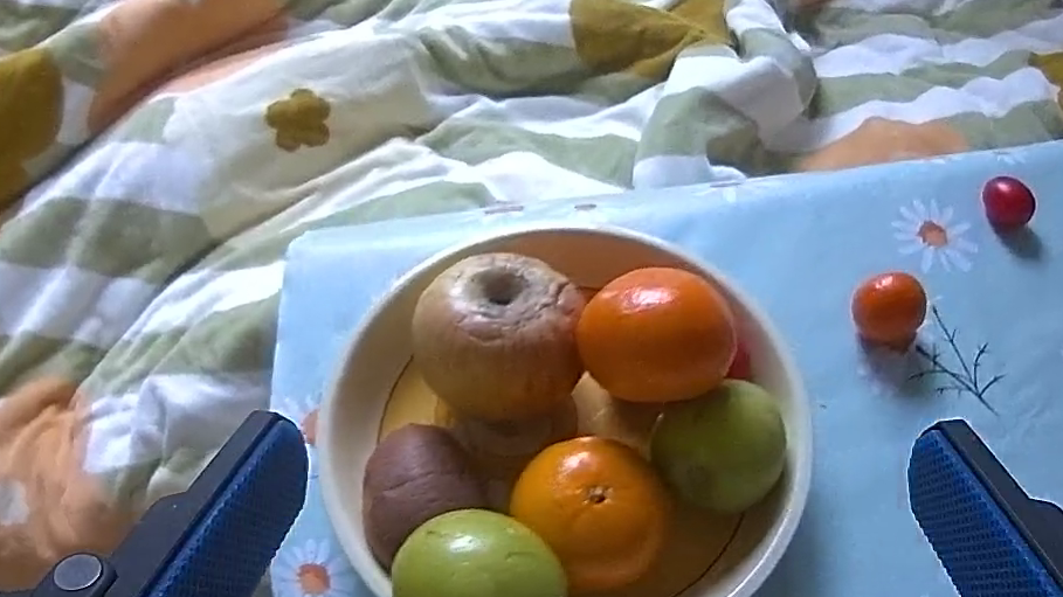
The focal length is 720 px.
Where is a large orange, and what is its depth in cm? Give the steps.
Pixel: (658, 330)
Edges: (577, 334), (736, 334)
Size in the image = 736 - 577 = 159 px
Physical size ≈ 5.8 cm
Distance from the camera = focal length * physical size / size in the image = 720 * 5.8 / 159 = 26.3 cm
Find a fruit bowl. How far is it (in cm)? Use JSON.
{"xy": [717, 562], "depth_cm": 26.2}
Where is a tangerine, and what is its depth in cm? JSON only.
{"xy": [892, 304], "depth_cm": 32.4}
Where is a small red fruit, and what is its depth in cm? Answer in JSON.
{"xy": [1009, 203], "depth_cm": 38.4}
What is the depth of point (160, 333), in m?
0.53
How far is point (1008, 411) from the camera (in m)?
0.32
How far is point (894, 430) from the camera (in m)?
0.31
